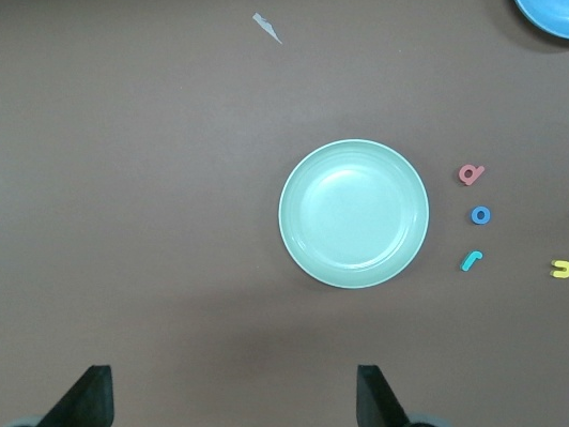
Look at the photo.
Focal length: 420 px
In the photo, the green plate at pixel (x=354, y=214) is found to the right of the gripper.
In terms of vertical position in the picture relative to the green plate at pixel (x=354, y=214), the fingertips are further down.
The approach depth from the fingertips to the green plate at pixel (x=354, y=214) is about 40.6 centimetres.
